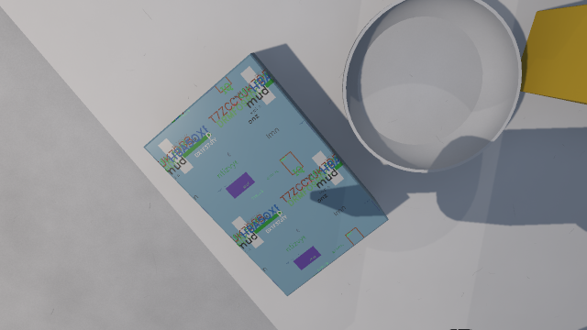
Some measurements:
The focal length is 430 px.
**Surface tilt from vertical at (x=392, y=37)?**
90°

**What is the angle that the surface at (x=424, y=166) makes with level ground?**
76°

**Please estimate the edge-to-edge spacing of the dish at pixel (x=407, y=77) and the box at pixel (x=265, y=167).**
0.015 m

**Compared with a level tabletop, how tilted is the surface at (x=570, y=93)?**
90°

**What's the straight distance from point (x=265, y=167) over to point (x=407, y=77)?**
0.101 m

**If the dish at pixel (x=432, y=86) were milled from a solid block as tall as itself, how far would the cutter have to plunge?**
0.021 m

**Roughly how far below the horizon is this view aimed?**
75°

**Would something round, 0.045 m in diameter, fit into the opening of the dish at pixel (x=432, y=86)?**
Yep

